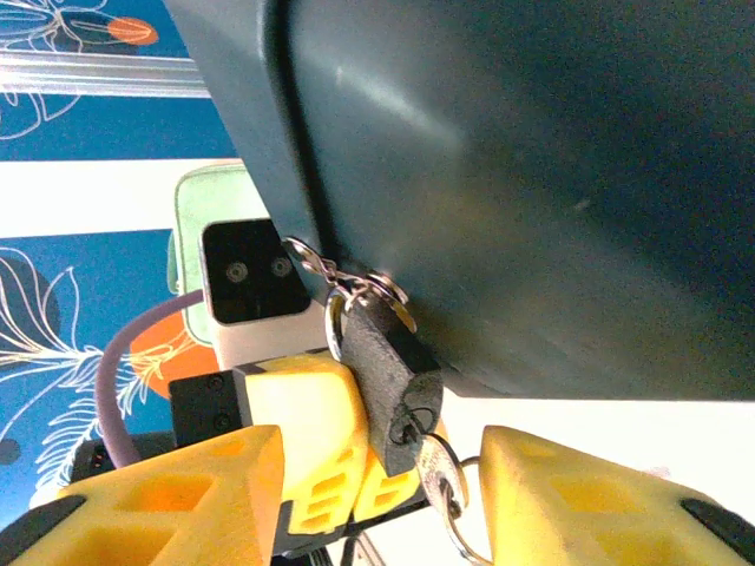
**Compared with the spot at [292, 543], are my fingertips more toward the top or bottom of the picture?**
top

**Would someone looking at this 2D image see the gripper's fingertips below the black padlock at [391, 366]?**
yes

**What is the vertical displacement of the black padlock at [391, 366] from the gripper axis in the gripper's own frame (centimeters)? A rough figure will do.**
up 1 cm

